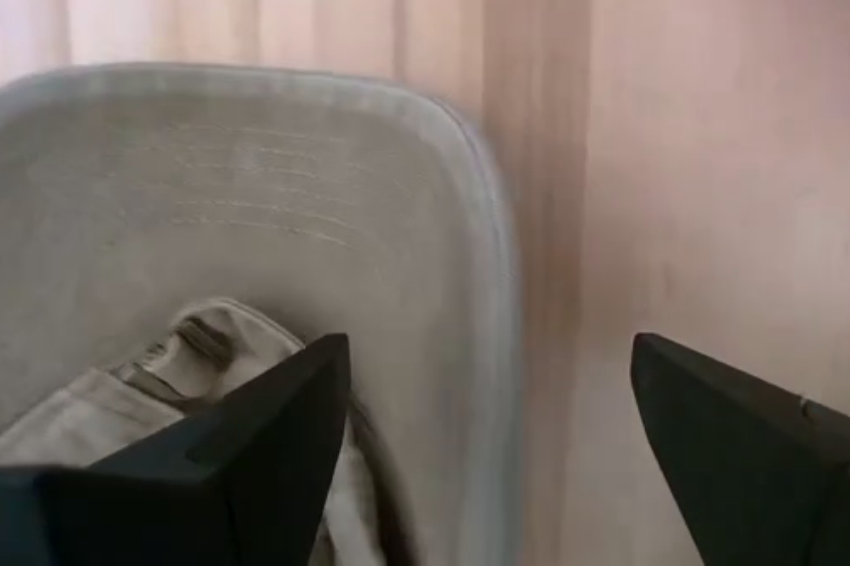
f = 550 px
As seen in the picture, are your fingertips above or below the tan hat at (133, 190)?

Below.

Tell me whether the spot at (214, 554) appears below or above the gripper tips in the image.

Below.

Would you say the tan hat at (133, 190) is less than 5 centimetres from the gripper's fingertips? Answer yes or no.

No.

